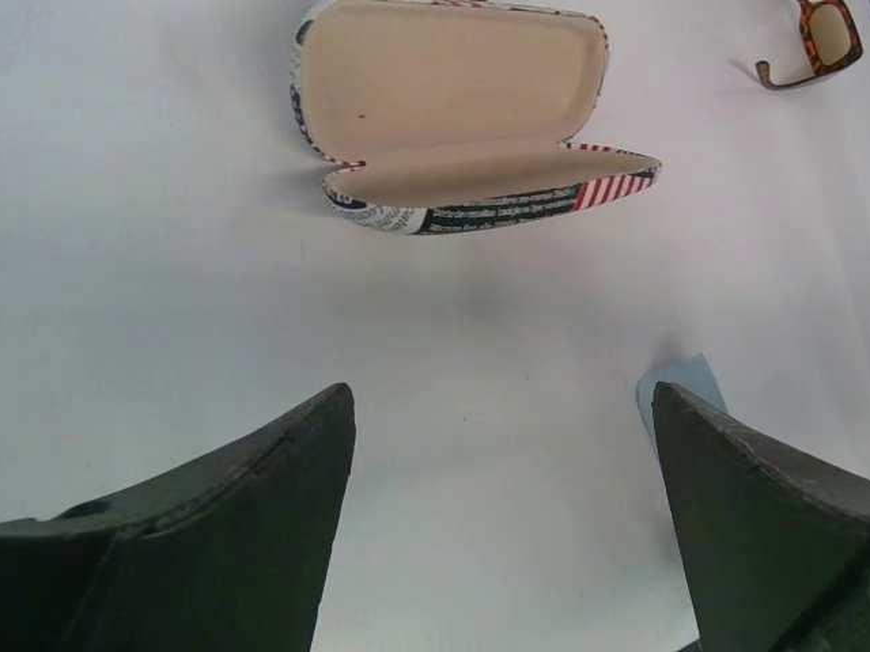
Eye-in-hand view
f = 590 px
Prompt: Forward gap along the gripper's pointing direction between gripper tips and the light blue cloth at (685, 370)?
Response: 4.1 inches

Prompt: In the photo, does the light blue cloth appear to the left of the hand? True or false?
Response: False

